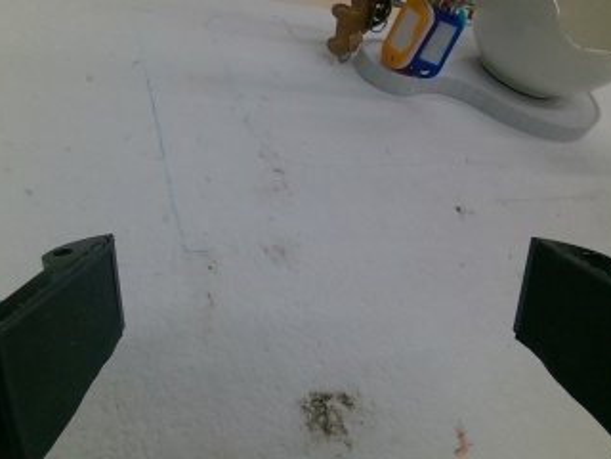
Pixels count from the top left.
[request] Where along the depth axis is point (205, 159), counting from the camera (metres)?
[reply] 0.219 metres
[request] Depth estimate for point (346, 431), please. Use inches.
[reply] 6.1 inches
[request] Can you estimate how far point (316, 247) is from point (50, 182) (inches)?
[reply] 5.0 inches
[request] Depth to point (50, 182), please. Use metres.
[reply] 0.179 metres
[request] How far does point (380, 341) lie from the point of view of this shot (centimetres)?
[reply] 18.5 centimetres
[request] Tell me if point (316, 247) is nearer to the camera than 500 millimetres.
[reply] Yes
